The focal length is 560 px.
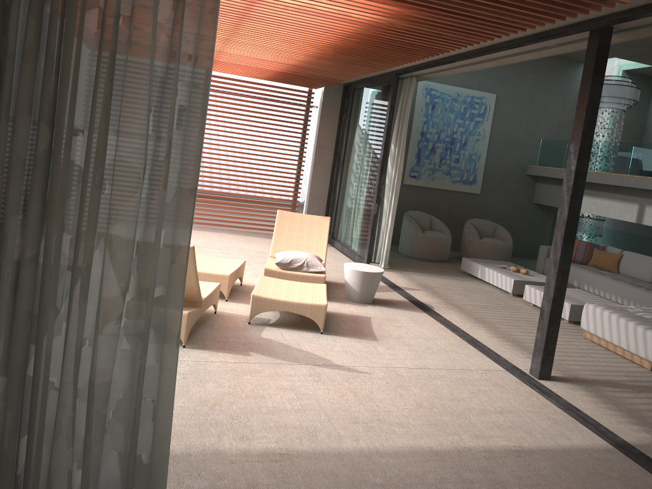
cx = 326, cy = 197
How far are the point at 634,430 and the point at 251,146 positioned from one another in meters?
12.6

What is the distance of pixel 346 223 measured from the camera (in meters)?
9.55

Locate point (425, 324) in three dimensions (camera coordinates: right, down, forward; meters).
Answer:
(1.06, 1.35, 5.96)

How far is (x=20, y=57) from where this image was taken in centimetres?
175

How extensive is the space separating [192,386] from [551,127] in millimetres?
10312

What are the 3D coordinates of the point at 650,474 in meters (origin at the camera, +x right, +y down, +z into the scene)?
(1.97, 1.68, 3.42)

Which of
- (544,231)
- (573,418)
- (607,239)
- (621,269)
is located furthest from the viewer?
(544,231)

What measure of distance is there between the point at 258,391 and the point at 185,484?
114cm

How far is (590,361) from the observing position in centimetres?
541

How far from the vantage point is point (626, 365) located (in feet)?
17.9

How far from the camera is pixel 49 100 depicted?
5.69ft

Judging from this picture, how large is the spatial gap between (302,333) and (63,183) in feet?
11.9

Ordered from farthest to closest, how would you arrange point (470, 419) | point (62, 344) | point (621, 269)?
point (621, 269) > point (470, 419) > point (62, 344)

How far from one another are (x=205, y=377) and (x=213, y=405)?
0.41 metres

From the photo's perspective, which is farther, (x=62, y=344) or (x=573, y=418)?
(x=573, y=418)

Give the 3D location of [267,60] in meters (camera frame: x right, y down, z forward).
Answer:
(-0.79, -1.87, 7.66)

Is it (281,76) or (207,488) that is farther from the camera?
(281,76)

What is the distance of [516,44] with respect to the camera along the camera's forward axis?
5.41 metres

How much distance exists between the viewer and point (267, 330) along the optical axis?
504cm

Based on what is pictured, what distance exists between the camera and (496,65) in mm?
6743

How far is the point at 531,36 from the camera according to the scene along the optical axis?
5100 millimetres

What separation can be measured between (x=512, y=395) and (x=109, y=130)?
3.71m

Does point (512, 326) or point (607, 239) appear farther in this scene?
point (607, 239)
